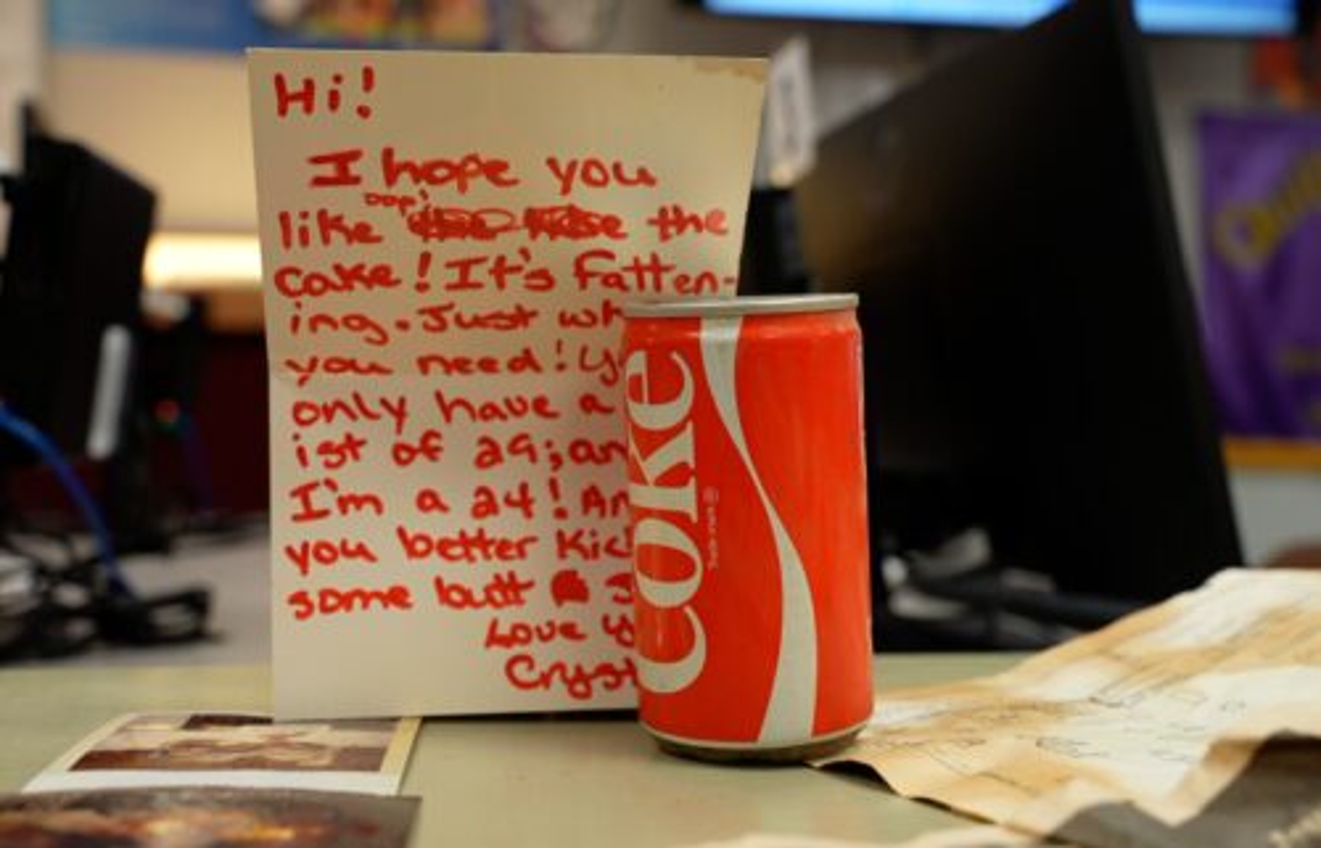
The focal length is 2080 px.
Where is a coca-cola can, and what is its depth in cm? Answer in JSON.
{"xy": [746, 527], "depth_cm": 53.9}
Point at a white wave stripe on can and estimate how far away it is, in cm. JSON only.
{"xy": [791, 566], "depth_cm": 54.0}
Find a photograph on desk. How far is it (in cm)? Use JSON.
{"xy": [236, 754], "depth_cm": 55.7}
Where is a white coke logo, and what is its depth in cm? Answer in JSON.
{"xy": [664, 516], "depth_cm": 55.0}
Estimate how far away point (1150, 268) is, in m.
0.738
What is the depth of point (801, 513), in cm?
54.1
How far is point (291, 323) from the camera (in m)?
0.603
